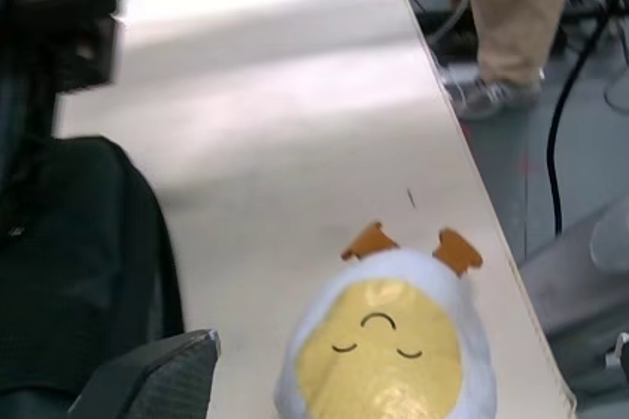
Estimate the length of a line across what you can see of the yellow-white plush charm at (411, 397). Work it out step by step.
Real size ≈ 6.8 cm
Edges: (280, 413), (493, 388)
Size in the image = sqrt((493 - 280)^2 + (413 - 388)^2) = 214 px
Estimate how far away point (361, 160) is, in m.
0.309
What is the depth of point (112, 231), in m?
0.229
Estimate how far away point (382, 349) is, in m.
0.179
